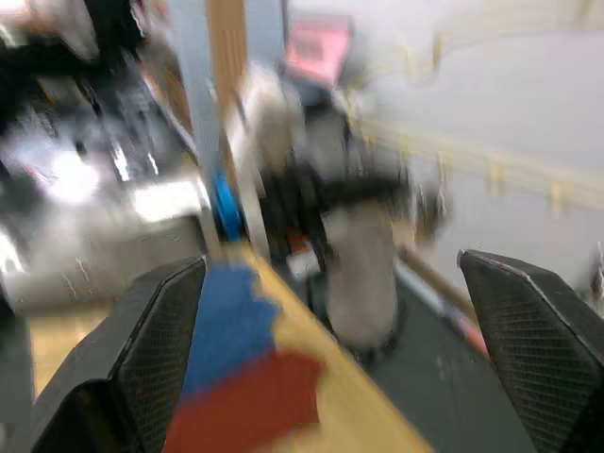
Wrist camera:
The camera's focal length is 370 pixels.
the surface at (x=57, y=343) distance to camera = 16.3 in
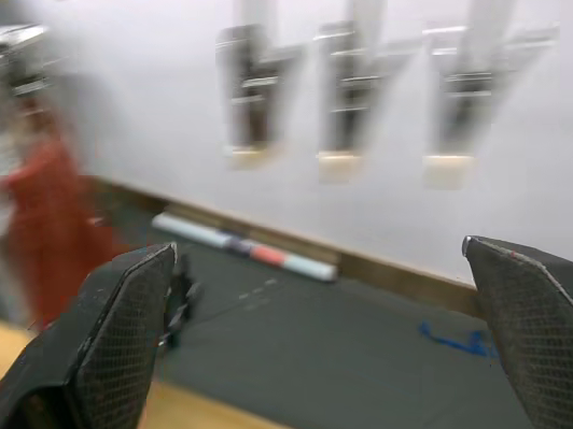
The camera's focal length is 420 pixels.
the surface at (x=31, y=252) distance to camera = 7.6 in
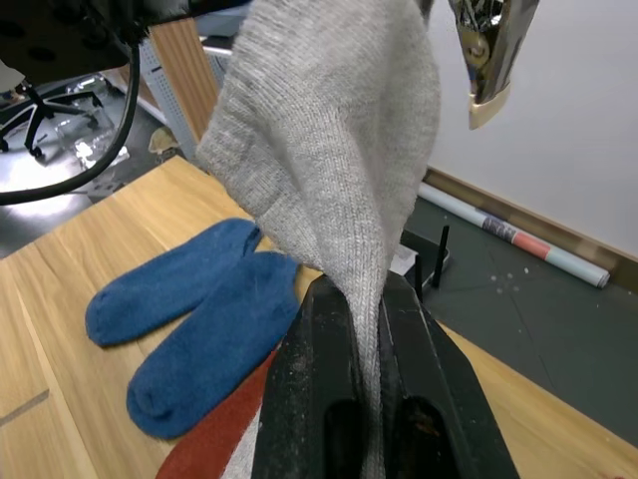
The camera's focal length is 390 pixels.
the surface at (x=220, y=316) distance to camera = 12.7 in
